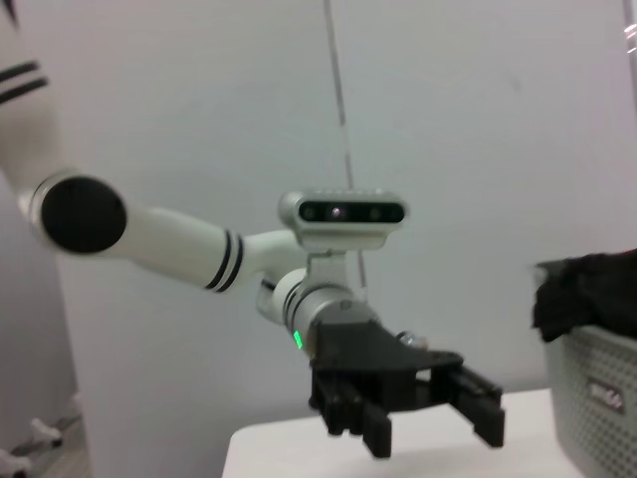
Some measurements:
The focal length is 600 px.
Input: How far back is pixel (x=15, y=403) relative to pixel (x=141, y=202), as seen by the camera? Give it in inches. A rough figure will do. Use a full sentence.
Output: Pixel (x=15, y=403) is farther from the camera than pixel (x=141, y=202) by 40 inches.
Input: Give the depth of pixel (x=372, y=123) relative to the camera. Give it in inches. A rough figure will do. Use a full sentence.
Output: The distance from the camera to pixel (x=372, y=123) is 34 inches.
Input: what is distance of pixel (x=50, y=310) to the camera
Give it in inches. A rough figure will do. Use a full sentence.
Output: The distance between the lens and pixel (x=50, y=310) is 72 inches.
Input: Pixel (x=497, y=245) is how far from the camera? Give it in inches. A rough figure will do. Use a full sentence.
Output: The camera depth at pixel (x=497, y=245) is 34 inches.
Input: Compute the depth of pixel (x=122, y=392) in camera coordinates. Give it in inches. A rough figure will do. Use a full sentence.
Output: The distance between the lens and pixel (x=122, y=392) is 34 inches.
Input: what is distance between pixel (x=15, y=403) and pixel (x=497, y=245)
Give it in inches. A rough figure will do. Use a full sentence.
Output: The actual distance between pixel (x=15, y=403) and pixel (x=497, y=245) is close to 65 inches.
